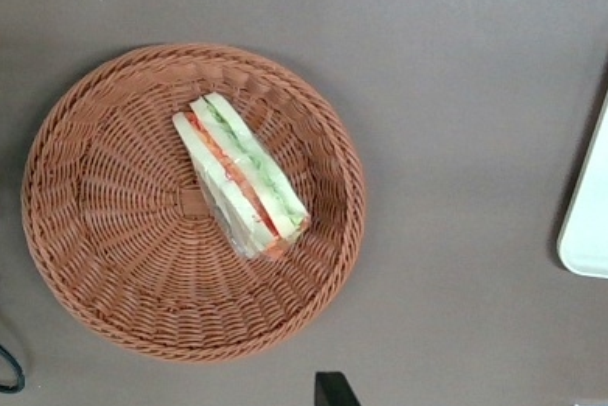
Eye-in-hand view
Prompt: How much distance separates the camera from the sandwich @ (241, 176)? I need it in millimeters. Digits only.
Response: 468

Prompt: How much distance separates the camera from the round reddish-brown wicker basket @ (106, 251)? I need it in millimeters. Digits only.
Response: 569

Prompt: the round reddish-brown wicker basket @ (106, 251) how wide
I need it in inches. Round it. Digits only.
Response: 12

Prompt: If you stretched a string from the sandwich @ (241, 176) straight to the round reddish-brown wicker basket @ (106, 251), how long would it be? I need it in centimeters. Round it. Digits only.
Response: 18

